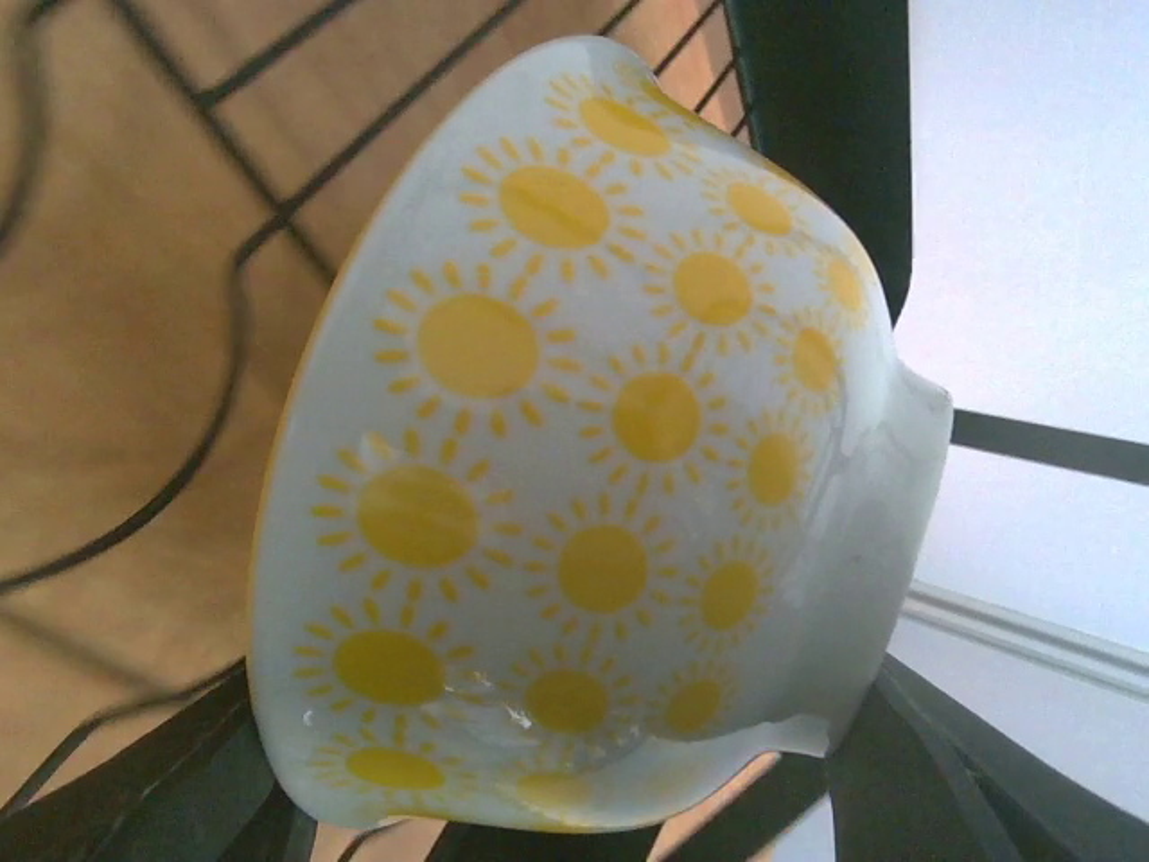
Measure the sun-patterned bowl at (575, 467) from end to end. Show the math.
Real span ≈ 8.5 cm
Edges: (493, 824), (713, 127)
Apparent span = √((713 - 493)² + (824 - 127)²) = 731 px
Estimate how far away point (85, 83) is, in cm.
8.7
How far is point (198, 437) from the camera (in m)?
0.109
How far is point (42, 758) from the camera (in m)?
0.101
